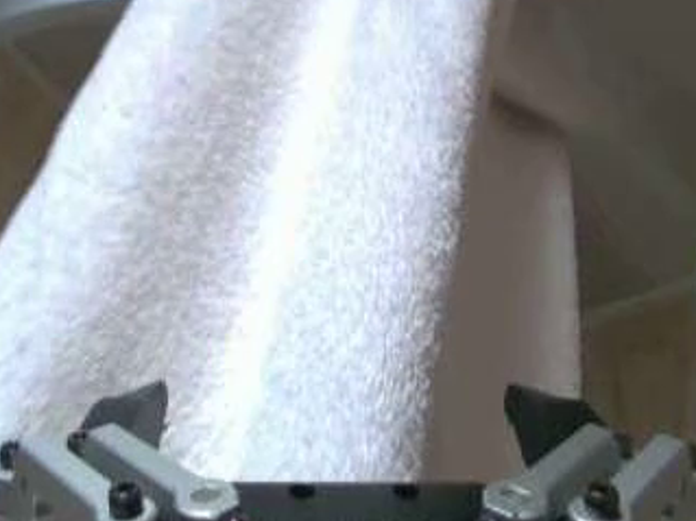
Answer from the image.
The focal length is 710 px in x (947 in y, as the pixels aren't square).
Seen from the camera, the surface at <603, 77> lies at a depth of 40.7 cm.
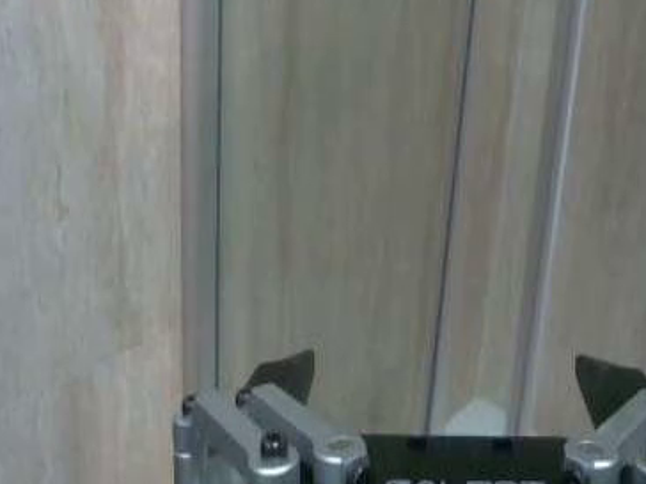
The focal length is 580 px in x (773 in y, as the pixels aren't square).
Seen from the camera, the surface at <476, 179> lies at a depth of 118.7 cm.
